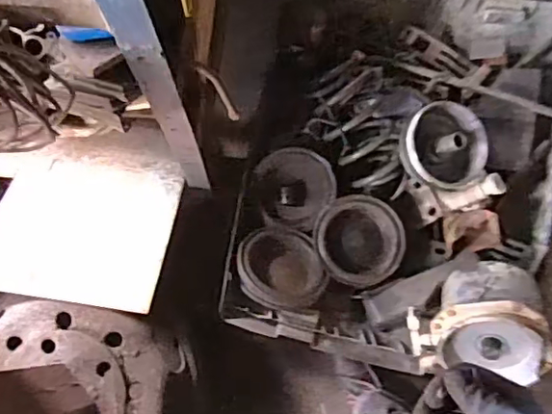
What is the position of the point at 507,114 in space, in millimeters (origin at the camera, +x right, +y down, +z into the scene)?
(508, -204, 1369)

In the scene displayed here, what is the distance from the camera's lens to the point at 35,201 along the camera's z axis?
1.25 metres

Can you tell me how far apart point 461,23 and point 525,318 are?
0.70 m

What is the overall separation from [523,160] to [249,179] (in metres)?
0.62

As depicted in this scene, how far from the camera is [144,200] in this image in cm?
127.3

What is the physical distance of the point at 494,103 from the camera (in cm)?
138.1

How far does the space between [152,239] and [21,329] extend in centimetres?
32.0

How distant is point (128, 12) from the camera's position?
55.5 cm

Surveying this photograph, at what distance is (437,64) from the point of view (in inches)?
54.73

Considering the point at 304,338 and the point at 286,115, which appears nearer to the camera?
the point at 304,338

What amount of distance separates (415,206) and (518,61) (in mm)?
416

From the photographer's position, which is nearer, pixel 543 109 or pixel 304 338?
pixel 304 338

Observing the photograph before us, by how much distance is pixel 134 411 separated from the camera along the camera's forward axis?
1056 millimetres

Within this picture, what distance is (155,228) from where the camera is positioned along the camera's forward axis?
1.23 metres

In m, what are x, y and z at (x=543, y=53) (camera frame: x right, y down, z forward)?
(0.600, -0.346, 1.412)

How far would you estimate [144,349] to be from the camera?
3.571 feet

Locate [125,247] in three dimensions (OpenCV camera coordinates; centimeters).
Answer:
(-32.6, 8.9, 119.9)

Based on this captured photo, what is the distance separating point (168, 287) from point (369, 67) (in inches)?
26.06

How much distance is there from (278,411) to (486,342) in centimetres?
48.9

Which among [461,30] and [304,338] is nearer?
[304,338]

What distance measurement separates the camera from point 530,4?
139.6 centimetres
